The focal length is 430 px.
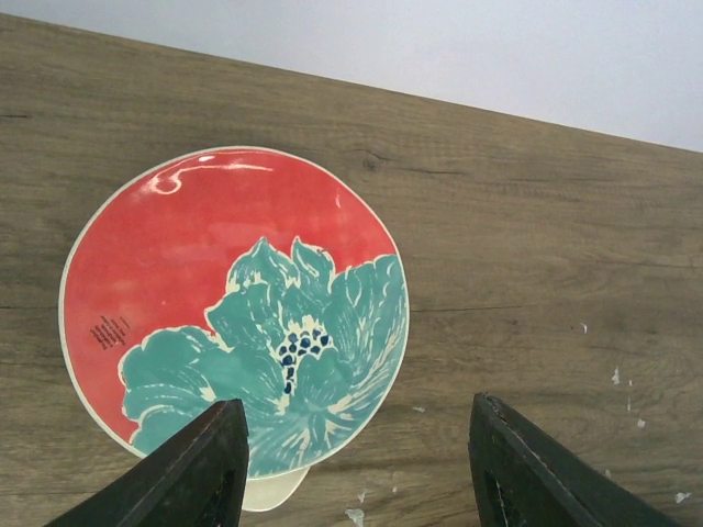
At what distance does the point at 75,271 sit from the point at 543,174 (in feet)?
1.428

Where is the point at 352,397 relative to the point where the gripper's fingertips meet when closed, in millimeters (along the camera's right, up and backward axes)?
(-3, -51, -188)

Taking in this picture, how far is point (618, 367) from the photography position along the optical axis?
0.405 m

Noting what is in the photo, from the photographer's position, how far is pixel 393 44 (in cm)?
38.2

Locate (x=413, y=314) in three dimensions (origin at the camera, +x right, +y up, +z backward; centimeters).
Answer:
(4.7, -3.9, -35.5)

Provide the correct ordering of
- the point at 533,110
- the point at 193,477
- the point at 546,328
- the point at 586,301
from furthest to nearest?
the point at 533,110
the point at 586,301
the point at 546,328
the point at 193,477

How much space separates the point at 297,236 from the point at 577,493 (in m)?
0.271

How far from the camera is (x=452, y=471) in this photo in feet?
1.053

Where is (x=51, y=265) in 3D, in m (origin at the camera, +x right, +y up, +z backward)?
(-0.202, 0.001, -0.281)

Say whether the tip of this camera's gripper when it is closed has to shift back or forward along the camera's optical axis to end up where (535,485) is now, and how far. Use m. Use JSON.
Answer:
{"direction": "back", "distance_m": 0.033}

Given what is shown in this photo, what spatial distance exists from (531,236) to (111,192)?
0.370m

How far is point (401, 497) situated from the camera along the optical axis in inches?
11.92

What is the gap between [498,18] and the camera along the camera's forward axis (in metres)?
0.363

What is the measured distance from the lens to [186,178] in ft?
0.929

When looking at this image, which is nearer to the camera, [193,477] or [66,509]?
[193,477]

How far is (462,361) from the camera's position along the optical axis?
355 mm

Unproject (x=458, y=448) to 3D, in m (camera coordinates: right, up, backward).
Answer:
(0.079, -0.139, -0.329)

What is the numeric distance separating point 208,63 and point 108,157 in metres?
0.125

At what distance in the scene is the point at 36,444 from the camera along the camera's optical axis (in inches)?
9.76

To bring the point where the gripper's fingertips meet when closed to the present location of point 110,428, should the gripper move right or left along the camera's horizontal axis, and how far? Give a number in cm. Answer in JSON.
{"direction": "left", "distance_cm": 13.4}

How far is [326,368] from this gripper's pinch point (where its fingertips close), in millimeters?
200

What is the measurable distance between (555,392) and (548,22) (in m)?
0.322

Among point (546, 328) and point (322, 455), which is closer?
point (322, 455)

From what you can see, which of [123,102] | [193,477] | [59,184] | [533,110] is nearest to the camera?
[193,477]

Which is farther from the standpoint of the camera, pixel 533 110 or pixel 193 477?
pixel 533 110

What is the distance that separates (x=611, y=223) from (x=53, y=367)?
52.4 centimetres

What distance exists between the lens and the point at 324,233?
12.42 inches
